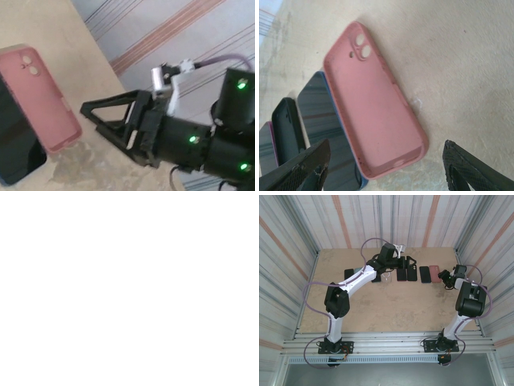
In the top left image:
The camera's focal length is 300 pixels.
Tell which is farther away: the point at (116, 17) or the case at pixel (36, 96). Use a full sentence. Comparing the case at pixel (36, 96) and the point at (116, 17), the more distant object is the point at (116, 17).
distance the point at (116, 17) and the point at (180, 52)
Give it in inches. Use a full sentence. The vector from the point at (116, 17) to the point at (180, 52) has a length of 5.8 in.
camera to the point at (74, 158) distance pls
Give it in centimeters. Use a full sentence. Along the camera's viewing axis, the point at (74, 158) is 40.9 cm out.
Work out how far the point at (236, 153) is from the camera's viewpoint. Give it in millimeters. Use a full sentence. Looking through the camera, the point at (236, 153) is about 310 mm away.
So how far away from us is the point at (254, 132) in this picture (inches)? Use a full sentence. The point at (254, 132) sits 12.4 in from the camera.
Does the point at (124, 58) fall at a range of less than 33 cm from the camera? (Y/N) N.
